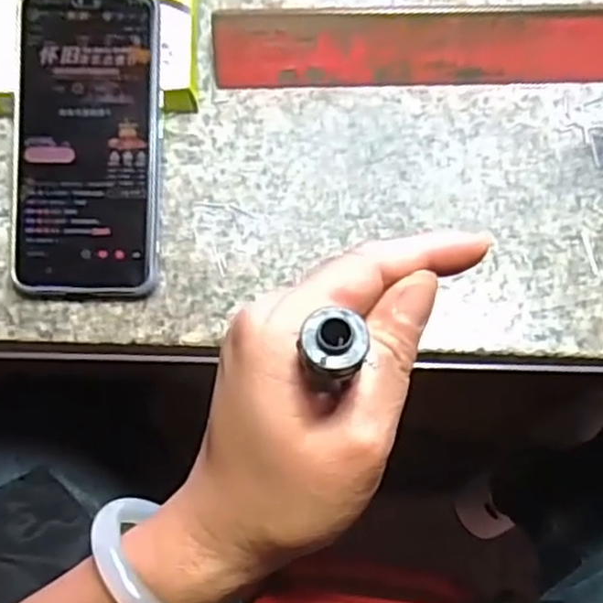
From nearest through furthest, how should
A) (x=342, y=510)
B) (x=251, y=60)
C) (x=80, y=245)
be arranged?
(x=342, y=510)
(x=80, y=245)
(x=251, y=60)

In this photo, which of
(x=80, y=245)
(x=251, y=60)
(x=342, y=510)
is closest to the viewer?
(x=342, y=510)

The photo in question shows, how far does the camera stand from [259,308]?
0.698ft

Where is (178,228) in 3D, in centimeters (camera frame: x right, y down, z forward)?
(-6.6, -3.7, 40.2)

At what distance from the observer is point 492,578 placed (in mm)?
966

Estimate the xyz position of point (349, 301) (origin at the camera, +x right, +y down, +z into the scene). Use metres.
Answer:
(0.014, 0.001, 0.215)

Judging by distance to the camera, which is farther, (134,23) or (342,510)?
(134,23)

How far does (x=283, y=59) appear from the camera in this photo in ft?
1.399

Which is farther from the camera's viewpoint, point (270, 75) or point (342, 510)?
point (270, 75)

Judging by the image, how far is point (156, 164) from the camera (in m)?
0.395

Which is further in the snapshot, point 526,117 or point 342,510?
point 526,117

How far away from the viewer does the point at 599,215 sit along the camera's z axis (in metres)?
0.395

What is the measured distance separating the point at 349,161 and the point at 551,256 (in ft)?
0.399

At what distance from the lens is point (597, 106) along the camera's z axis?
41.9 centimetres

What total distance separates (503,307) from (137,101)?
0.220 m

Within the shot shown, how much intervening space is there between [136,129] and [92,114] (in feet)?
0.082

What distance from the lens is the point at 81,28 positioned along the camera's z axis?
1.338ft

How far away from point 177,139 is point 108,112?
4.0 cm

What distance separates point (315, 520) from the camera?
0.206 m

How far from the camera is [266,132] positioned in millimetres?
422

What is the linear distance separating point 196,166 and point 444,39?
0.153 meters

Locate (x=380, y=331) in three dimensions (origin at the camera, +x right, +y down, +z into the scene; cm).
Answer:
(2.4, 1.0, 21.9)

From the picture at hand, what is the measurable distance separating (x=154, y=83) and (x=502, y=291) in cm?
21.3
